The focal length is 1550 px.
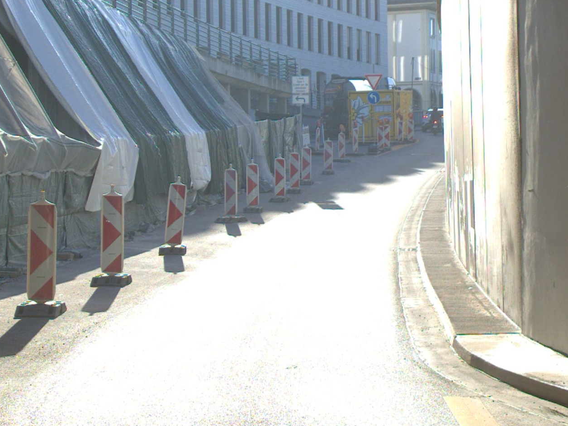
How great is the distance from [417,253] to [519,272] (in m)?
11.6

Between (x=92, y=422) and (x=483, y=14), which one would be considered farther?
(x=483, y=14)

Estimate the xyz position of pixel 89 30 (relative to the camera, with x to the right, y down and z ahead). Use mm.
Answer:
(-4095, -3826, 32438)

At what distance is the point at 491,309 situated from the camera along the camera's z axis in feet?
53.6

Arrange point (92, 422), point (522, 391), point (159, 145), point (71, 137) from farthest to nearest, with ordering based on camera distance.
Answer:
point (159, 145), point (71, 137), point (522, 391), point (92, 422)

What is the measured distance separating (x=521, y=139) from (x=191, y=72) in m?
30.2

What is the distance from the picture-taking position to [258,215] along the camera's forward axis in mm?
36787

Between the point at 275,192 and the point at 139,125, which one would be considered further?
the point at 275,192

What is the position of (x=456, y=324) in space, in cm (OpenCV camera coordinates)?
(174, 111, 1565)

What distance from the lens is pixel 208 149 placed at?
38.4 meters

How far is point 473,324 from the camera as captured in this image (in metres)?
14.9

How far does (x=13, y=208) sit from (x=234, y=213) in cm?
1652

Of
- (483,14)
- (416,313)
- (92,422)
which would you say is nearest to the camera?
(92,422)

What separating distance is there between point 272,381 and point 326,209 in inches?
1083

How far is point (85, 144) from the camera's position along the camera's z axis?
83.1 ft

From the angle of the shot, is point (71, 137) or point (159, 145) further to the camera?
point (159, 145)

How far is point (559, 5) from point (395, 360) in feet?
10.4

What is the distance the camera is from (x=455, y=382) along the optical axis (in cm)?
1162

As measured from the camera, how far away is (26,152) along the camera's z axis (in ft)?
71.2

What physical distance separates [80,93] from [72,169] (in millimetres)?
4024

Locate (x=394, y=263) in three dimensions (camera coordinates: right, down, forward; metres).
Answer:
(1.74, 0.79, 24.46)

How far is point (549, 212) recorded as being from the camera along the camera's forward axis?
12.8 meters

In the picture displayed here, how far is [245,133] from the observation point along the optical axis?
45.1 m
